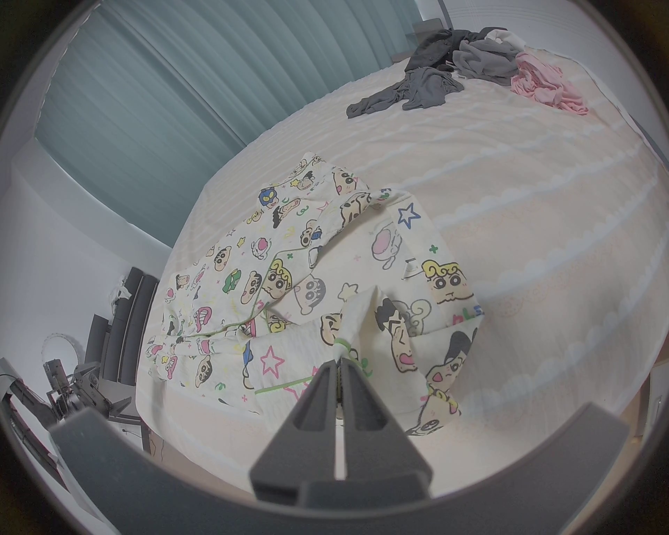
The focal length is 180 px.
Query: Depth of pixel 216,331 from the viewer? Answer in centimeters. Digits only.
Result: 23.3
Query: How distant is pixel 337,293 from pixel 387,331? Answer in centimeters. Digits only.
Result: 7.9
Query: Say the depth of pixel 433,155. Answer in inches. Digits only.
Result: 8.0
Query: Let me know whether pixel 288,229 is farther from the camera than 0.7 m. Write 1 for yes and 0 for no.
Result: 0
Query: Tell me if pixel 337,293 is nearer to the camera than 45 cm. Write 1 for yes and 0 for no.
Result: 1
